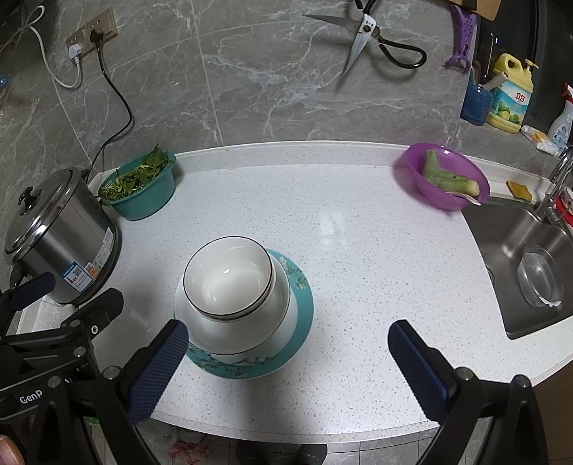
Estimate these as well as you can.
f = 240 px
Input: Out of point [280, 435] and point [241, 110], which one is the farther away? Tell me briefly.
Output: Point [241, 110], it's more distant.
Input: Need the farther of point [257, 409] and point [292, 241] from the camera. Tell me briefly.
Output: Point [292, 241] is further.
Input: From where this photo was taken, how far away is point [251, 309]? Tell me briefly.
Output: The depth is 0.247 metres.
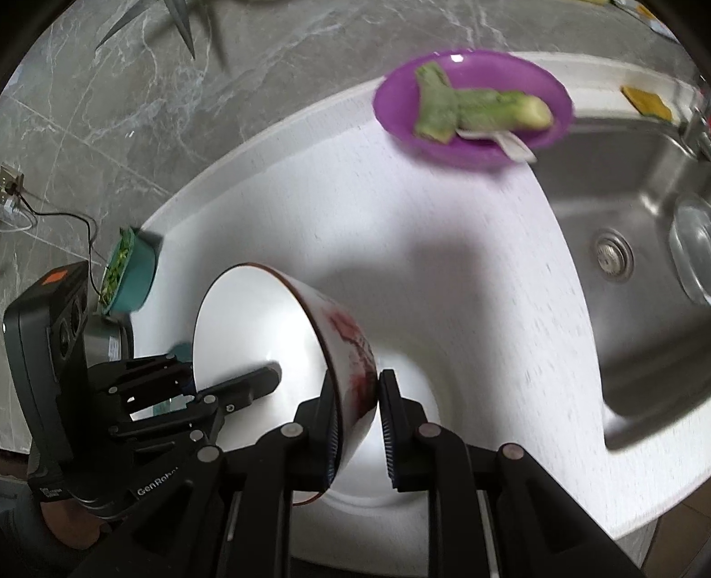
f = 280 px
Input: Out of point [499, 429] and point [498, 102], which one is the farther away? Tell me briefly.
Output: Point [498, 102], it's more distant.
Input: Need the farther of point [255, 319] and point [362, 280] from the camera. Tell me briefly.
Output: Point [362, 280] is further.
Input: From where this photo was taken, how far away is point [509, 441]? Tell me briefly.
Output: The depth is 0.175 metres.
